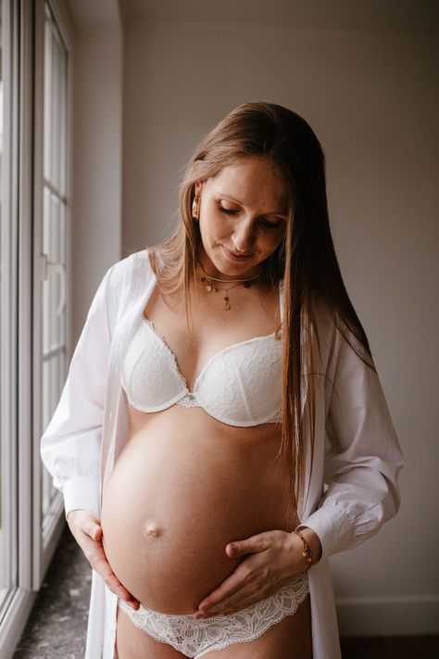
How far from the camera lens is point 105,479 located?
1.13 meters

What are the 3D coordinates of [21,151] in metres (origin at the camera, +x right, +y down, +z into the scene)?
(-0.54, -0.49, 1.50)

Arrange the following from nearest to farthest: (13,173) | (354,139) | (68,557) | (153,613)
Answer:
(153,613), (13,173), (68,557), (354,139)

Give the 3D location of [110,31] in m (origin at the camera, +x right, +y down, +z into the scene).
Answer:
(-0.44, -1.19, 2.19)

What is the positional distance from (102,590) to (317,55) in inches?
87.7

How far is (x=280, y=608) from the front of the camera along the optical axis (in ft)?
3.28

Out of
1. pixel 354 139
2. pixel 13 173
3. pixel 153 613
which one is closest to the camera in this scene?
pixel 153 613

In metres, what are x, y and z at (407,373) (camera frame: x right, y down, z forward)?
(0.86, 0.20, 2.49)

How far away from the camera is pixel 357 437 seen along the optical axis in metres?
1.07

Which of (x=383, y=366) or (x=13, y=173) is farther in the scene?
(x=383, y=366)

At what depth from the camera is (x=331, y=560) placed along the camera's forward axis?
96.7 inches

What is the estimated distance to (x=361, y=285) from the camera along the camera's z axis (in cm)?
245

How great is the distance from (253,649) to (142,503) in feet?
1.06

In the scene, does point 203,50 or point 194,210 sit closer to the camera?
point 194,210

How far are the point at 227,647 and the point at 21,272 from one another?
1.10 m

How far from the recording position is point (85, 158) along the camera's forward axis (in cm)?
223

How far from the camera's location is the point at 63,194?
220cm

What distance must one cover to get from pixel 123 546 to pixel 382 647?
74.7 inches

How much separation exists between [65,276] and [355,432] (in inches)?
57.1

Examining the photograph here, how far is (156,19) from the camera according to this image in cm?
230

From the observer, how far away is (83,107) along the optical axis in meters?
2.20

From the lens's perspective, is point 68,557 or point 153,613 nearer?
point 153,613

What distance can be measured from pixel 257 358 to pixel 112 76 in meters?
1.67
